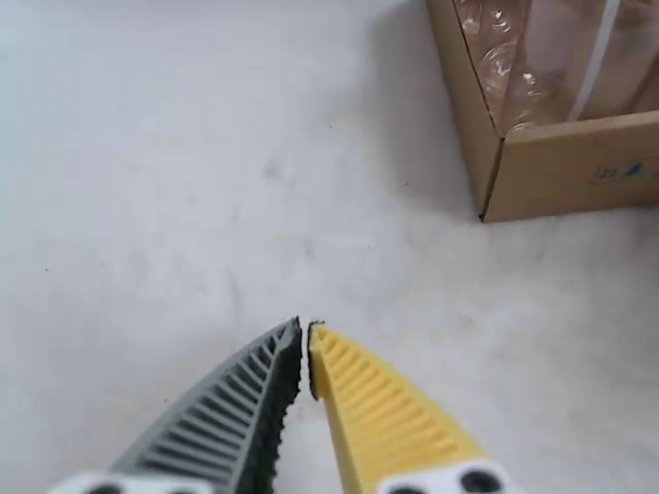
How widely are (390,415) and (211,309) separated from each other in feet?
0.38

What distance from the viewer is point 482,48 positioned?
0.785 ft

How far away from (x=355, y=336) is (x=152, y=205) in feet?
0.39

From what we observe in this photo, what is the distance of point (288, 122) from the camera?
238 mm

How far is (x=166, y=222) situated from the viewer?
218 millimetres

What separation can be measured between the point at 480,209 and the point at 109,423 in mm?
168

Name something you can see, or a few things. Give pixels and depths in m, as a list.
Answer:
- box (556, 175): 0.165 m

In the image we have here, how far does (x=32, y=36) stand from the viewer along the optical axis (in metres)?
0.30

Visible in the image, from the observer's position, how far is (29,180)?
0.795ft

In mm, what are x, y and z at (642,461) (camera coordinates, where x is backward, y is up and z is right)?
(-149, -69, 100)

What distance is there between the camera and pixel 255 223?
8.33 inches

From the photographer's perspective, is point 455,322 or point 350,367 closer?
point 350,367

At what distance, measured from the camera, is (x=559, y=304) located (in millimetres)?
176

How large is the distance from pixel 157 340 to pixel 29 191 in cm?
11.7

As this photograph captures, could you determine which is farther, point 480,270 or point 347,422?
point 480,270

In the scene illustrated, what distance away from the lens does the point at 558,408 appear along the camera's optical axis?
0.524 feet

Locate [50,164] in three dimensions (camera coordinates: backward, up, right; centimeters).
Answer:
(-24.6, 4.4, -14.8)

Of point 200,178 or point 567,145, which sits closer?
point 567,145
